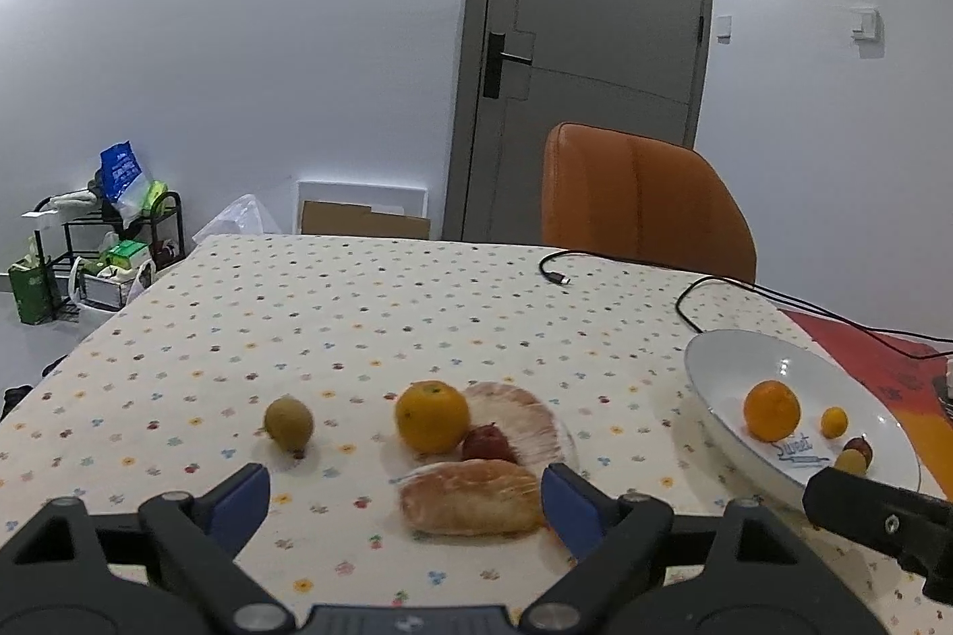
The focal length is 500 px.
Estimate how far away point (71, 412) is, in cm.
25.4
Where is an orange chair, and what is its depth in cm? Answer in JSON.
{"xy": [643, 212], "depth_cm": 72.3}
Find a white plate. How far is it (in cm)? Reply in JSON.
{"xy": [724, 374], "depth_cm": 31.8}
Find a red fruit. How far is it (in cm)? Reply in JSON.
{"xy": [486, 443], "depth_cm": 24.6}
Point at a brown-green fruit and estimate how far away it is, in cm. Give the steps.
Pixel: (287, 419)
Opposite edges: (264, 414), (312, 436)
Size in pixels = √((312 - 264)² + (436 - 414)²) = 53 px
Actual size ≈ 2.7 cm
Distance from the camera = focal length × actual size / size in pixels = 500 × 2.7 / 53 = 25.5 cm
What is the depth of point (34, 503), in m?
0.191
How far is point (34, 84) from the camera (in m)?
1.435
